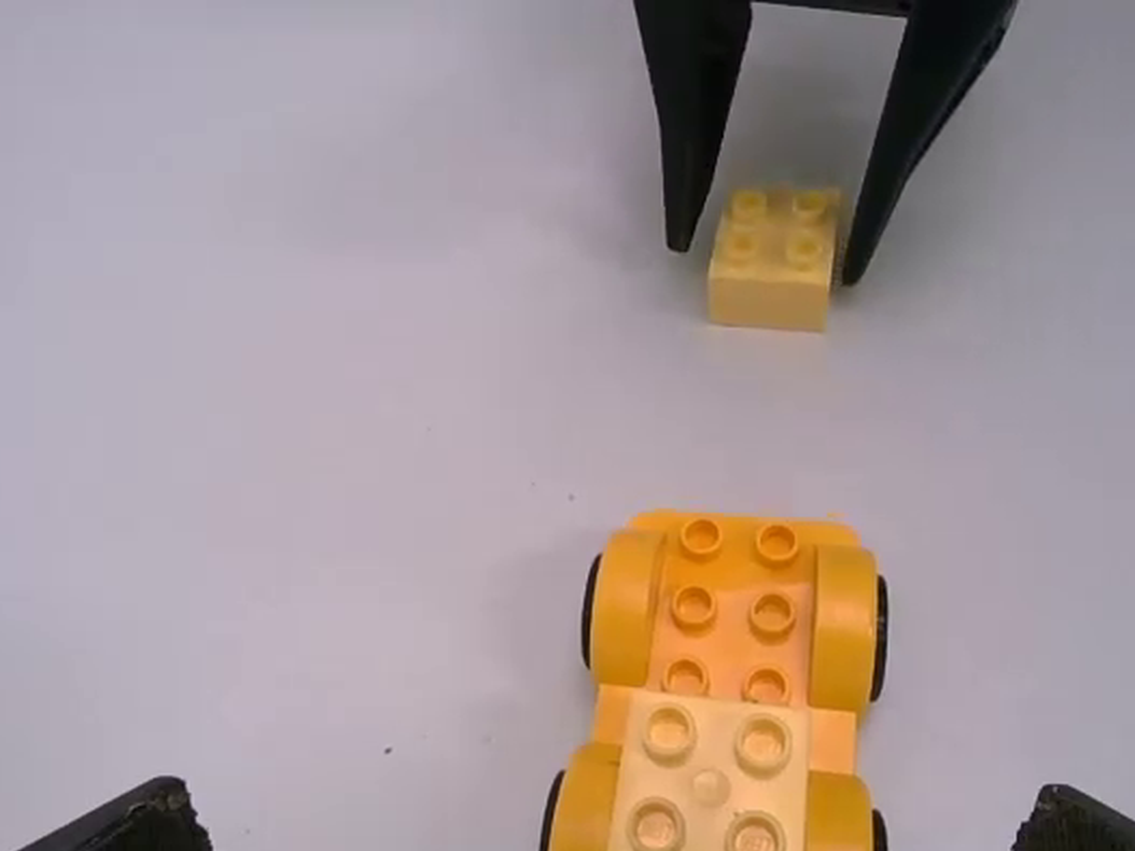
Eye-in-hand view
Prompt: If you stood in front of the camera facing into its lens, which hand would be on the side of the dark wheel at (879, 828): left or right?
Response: Left.

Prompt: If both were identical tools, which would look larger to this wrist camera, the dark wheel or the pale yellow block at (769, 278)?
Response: The dark wheel.

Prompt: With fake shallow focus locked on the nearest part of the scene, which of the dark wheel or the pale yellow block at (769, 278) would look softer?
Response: The pale yellow block.

